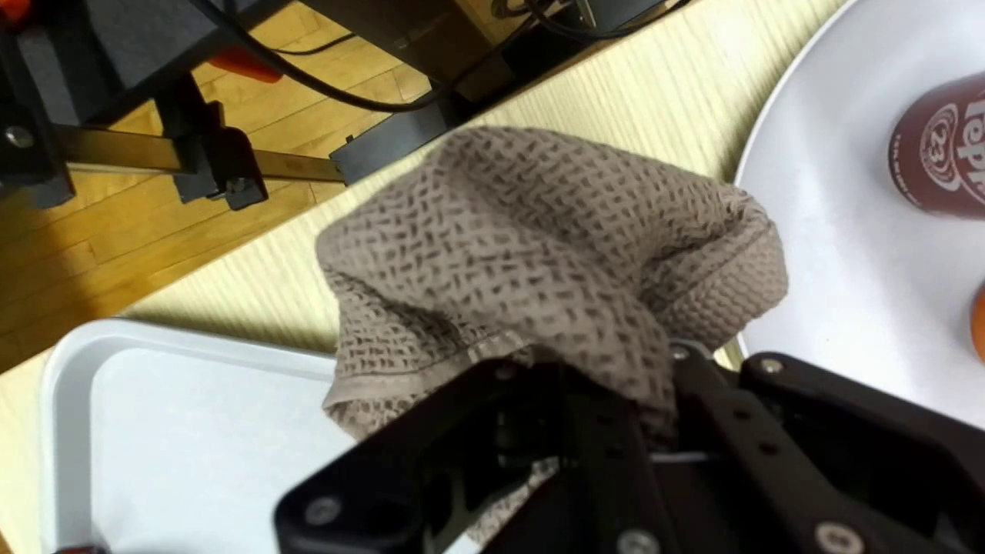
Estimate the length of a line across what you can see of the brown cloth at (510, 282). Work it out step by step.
True span ≈ 12.8 cm
Endpoints: (328, 282), (786, 284)
Span in pixels = √((786 - 328)² + (284 - 282)²) = 458 px
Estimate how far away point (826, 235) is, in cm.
24.7
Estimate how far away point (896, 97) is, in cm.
23.4
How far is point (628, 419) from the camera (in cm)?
9.8
